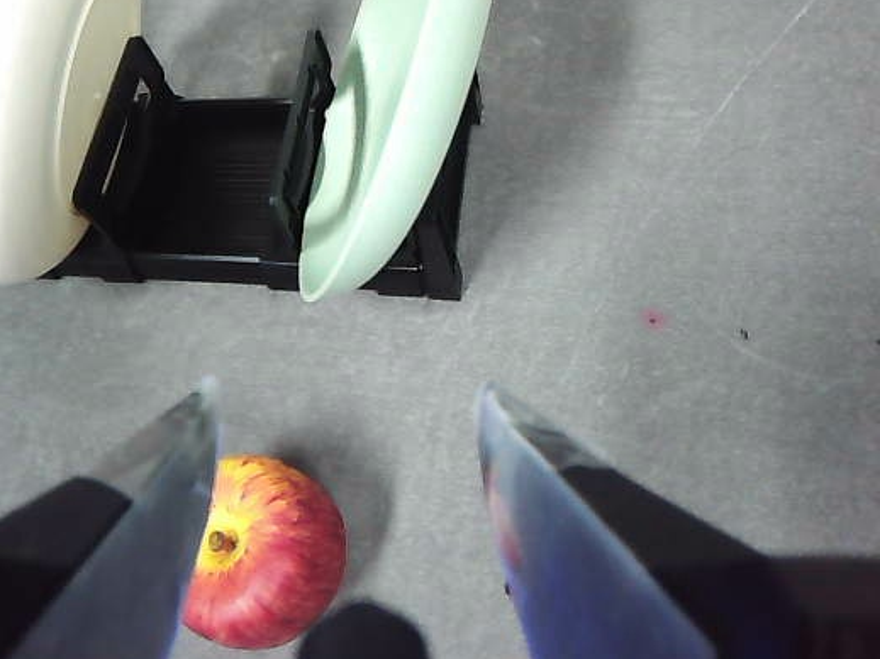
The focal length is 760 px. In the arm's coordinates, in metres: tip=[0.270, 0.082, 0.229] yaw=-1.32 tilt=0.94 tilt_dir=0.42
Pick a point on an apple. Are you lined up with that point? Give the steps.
Apple: pixel (265, 551)
Spot straight below the gripper: (462, 594)
Gap right in the image ~ -0.068 m
Gap up in the image ~ 0.009 m
Image right, in the arm's axes = (cos(yaw), sin(yaw)) = (cos(-1.32), sin(-1.32)) = (0.248, -0.969)
Image up, in the arm's axes = (-sin(yaw), cos(yaw)) = (0.969, 0.248)
Move = gap right * image right + gap up * image up = -0.068 * (0.248, -0.969) + 0.009 * (0.969, 0.248) = (-0.008, 0.068) m
Target = tip + move = (0.270, 0.082) + (-0.008, 0.068) = (0.262, 0.150) m
Distance to move = sqrt((-0.008)**2 + 0.068**2) = 0.068 m
Lined up (within 0.02 m)? 0.068 >= 0.02, so no
